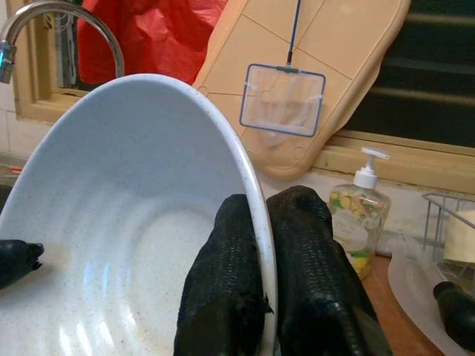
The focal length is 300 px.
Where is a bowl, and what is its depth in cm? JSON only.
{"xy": [121, 190], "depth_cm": 16.5}
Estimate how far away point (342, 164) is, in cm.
52.4
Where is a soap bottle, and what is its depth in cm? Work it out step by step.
Pixel: (358, 208)
Edge pixels: (329, 201), (385, 219)
Size in the image = sqrt((385 - 329)^2 + (219 - 201)^2) = 59 px
Real size ≈ 7.6 cm
Distance from the camera = focal length * real size / size in the image = 300 * 7.6 / 59 = 38.6 cm
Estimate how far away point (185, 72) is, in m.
0.588
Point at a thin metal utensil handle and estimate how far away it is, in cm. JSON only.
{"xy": [292, 42], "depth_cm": 49.0}
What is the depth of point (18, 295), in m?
0.155
